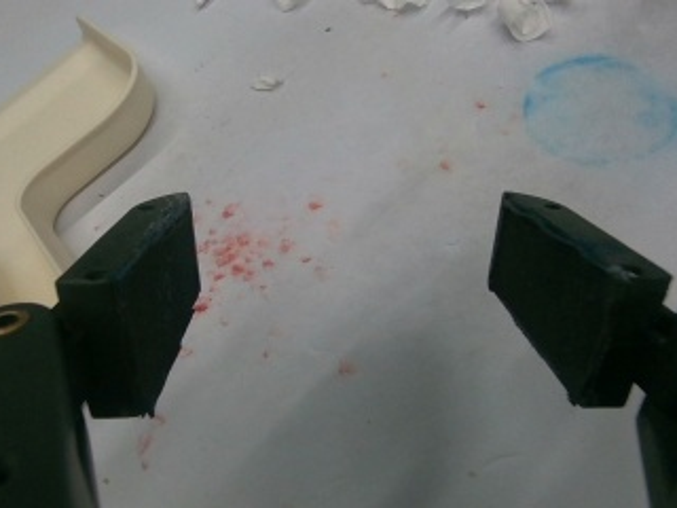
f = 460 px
Depth order question: does the spot at pixel (599, 343) come after the spot at pixel (485, 28) going away from the camera? Nope.
Based on this photo, what's the distance between the spot at pixel (534, 111) and the spot at pixel (102, 373)? (in cm) 15.2
How far away from the viewer does the spot at pixel (127, 138) sit? (in cm) 19.1
Measure the straight-line distance from the spot at pixel (485, 28) to the spot at pixel (127, 138). (in cm) 15.4
Assess if the spot at pixel (134, 111) is at a larger distance from the camera than the spot at pixel (534, 111). Yep.
how far apart the spot at pixel (536, 77) and the spot at pixel (599, 343)
(in cm) 12.1
Which is at less depth: the spot at pixel (102, 373) or the spot at pixel (536, 77)? spot at pixel (102, 373)
